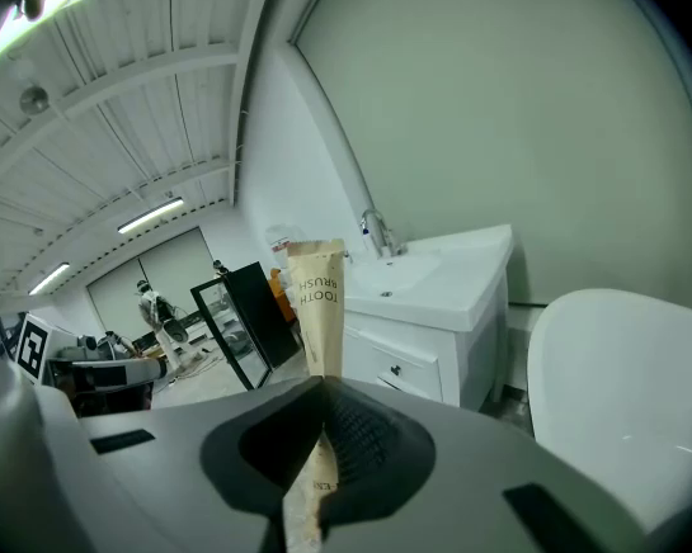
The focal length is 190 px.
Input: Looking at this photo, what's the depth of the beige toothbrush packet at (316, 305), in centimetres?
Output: around 12.4 centimetres
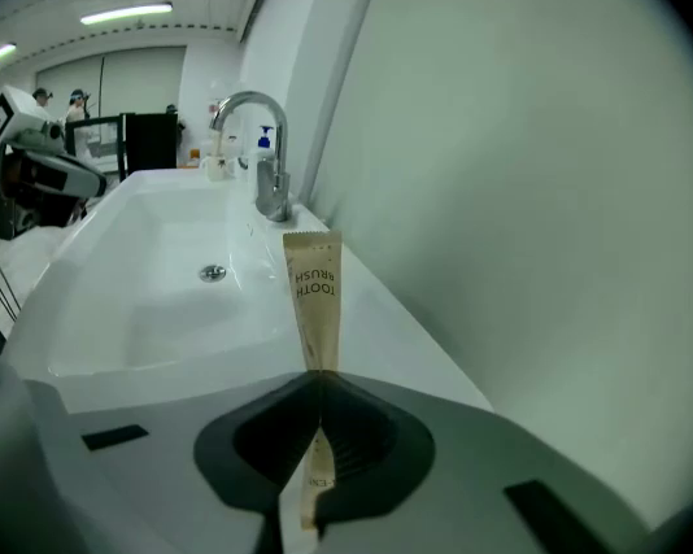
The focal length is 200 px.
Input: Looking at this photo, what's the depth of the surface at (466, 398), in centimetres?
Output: around 17.2 centimetres
